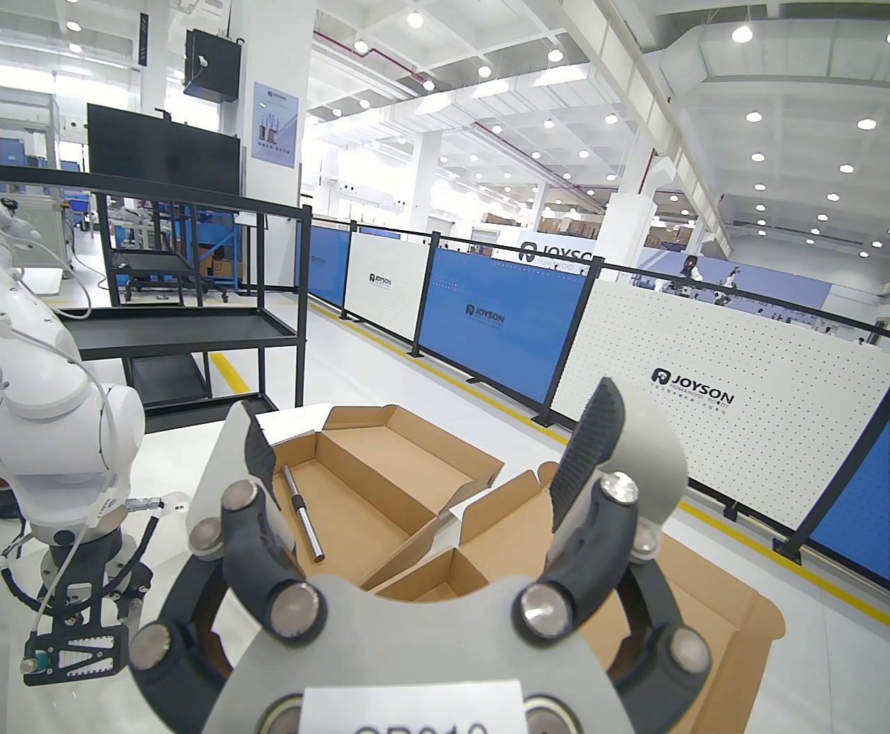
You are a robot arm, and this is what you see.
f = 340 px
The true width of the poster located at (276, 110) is 1.1 feet.
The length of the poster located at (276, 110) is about 1.8 feet.
